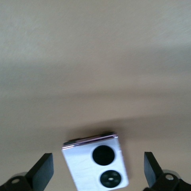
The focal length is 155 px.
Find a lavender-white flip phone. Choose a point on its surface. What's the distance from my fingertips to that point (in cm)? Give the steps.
Where the fingertips would meet: pixel (99, 155), depth ≈ 16.4 cm
Lavender-white flip phone: pixel (96, 161), depth ≈ 20.6 cm
Ahead = object depth - fingertip depth = 20.6 - 16.4 = 4.2 cm
Right of the fingertips ≈ -0.7 cm
Down from the fingertips ≈ 2.4 cm
Distance = sqrt(ahead^2 + right^2 + down^2) = sqrt(4.2^2 + (-0.7)^2 + 2.4^2) = 4.9 cm
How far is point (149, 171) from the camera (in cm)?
13.0
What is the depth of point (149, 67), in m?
0.186
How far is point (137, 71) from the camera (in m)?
0.187
